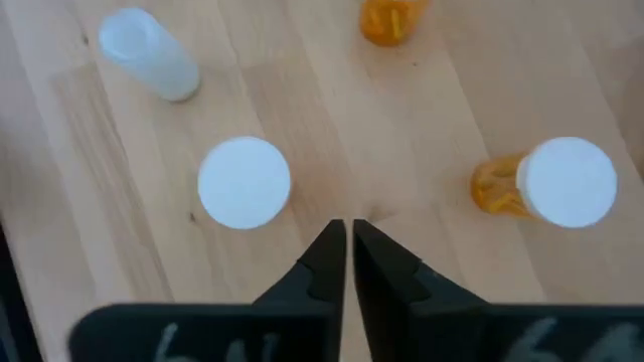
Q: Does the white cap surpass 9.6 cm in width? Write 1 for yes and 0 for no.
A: 0
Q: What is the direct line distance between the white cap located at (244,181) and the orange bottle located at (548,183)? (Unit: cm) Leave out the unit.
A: 14.6
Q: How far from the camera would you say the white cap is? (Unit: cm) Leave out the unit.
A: 15.4
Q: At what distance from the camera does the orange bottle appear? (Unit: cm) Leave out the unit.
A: 15.7
